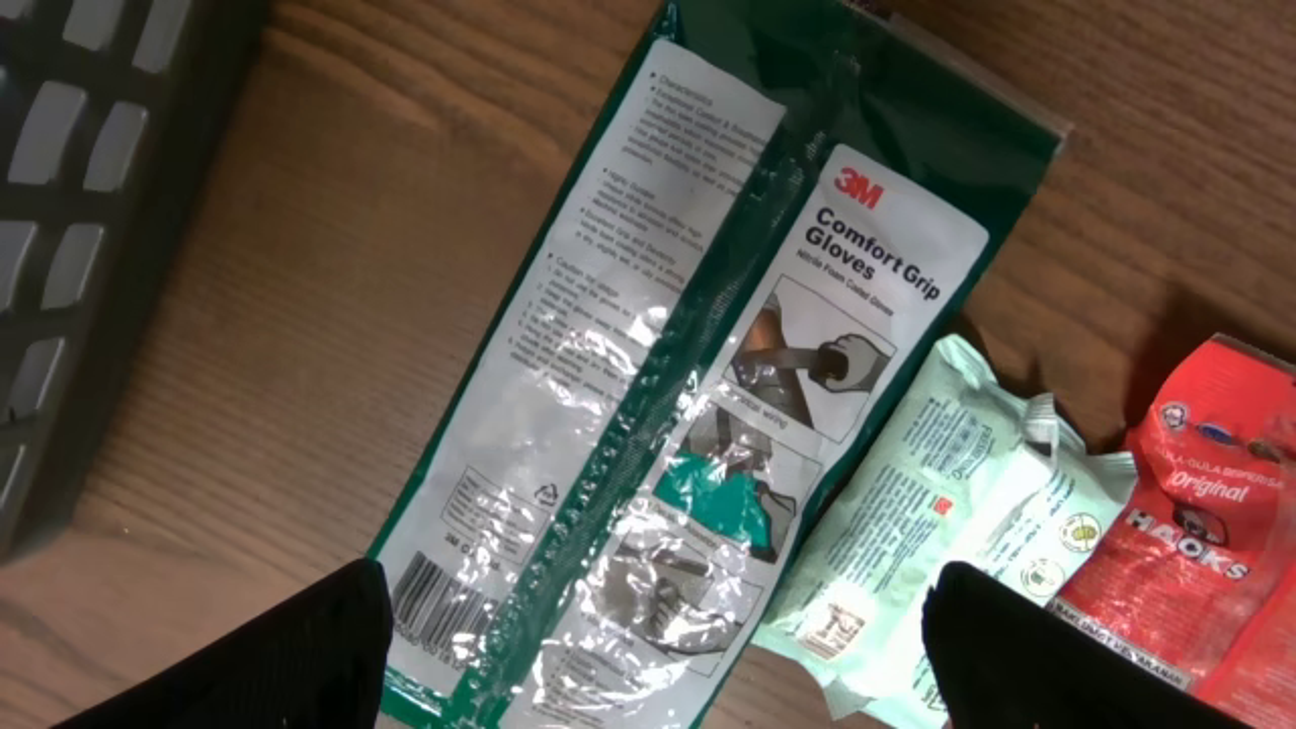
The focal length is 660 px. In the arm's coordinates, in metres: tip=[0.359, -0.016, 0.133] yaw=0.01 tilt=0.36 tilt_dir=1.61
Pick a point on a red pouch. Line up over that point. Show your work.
Red pouch: pixel (1189, 563)
Spot straight below the gripper: (654, 427)
Offset right in the picture ≈ 0.169 m
Offset up in the picture ≈ -0.038 m
Picture right, in the arm's axes = (cos(yaw), sin(yaw)) = (cos(0.01), sin(0.01)) = (1.000, 0.010)
Picture up, in the arm's axes = (-sin(yaw), cos(yaw)) = (-0.010, 1.000)
Move = offset right × picture right + offset up × picture up = 0.169 × (1.000, 0.010) + (-0.038) × (-0.010, 1.000) = (0.169, -0.036) m
Goal = tip + move = (0.359, -0.016) + (0.169, -0.036) = (0.528, -0.052) m
Distance to move = √(0.169² + (-0.036)²) = 0.173 m
Lined up before the move (within 0.02 m)? 0.173 ≥ 0.02, so no
